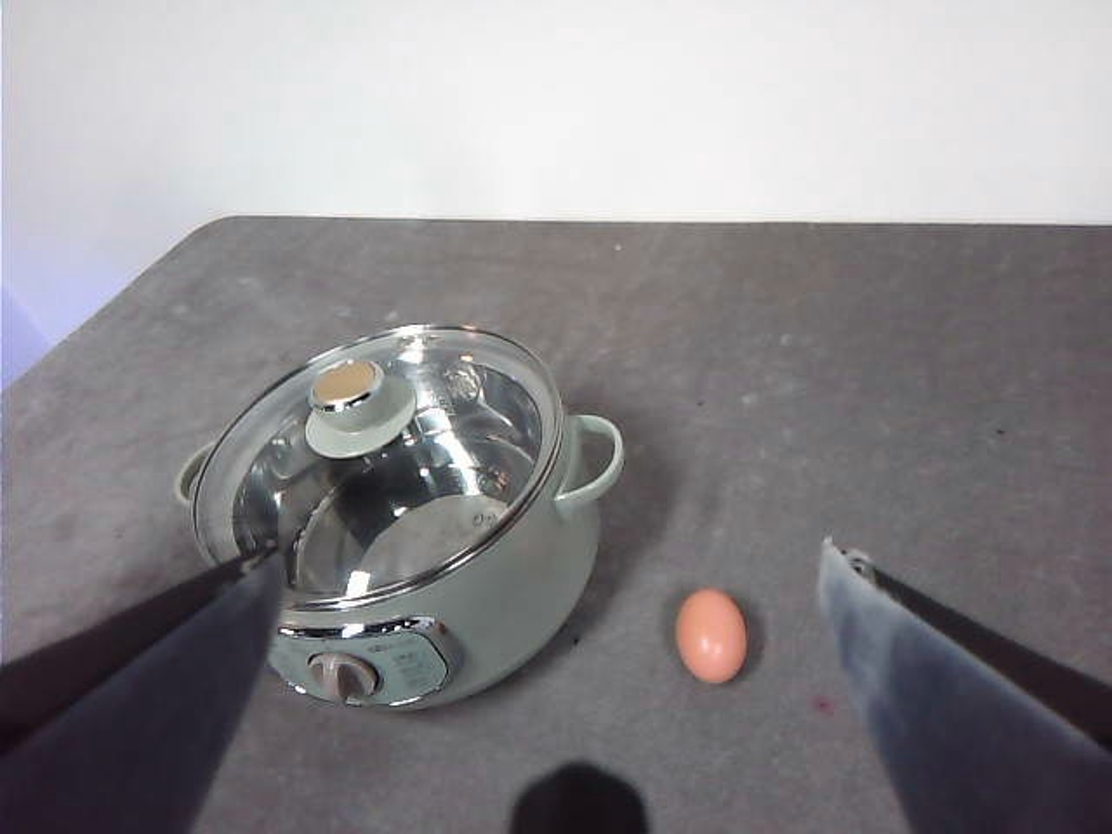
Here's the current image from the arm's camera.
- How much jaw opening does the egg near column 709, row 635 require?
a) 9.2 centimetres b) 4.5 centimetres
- b) 4.5 centimetres
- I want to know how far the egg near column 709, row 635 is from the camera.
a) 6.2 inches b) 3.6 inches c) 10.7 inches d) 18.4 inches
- d) 18.4 inches
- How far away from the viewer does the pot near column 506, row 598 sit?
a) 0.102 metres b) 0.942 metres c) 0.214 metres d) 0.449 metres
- d) 0.449 metres
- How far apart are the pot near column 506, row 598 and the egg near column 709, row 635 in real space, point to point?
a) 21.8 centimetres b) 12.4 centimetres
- b) 12.4 centimetres
